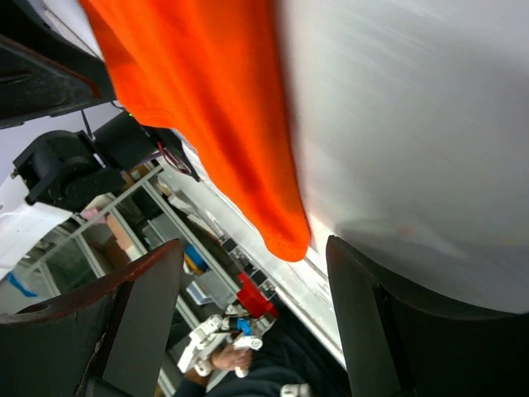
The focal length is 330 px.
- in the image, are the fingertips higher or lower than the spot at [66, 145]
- lower
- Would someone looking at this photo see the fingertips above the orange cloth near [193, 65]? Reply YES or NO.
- NO
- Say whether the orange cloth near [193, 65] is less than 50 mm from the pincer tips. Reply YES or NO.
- NO
